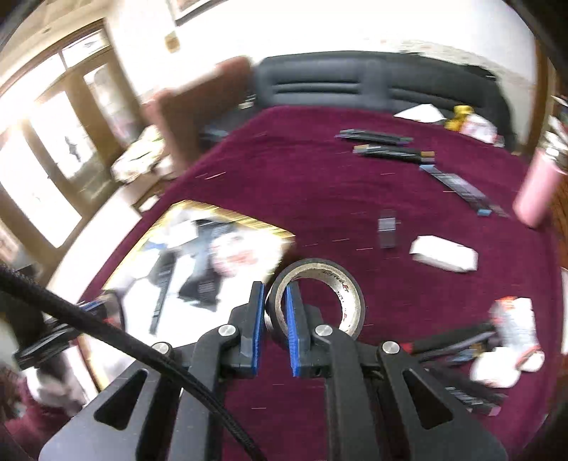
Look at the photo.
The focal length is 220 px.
the spot at (244, 133) further from lens than the spot at (291, 99)
no
Give me the depth of the spot at (255, 202). Report lengths in cm.
37.6 centimeters
Need the closer of the spot at (160, 235) and the spot at (201, 271) to the camera.
the spot at (201, 271)
Which is further into the scene, the spot at (208, 70) or the spot at (202, 315)?
the spot at (208, 70)
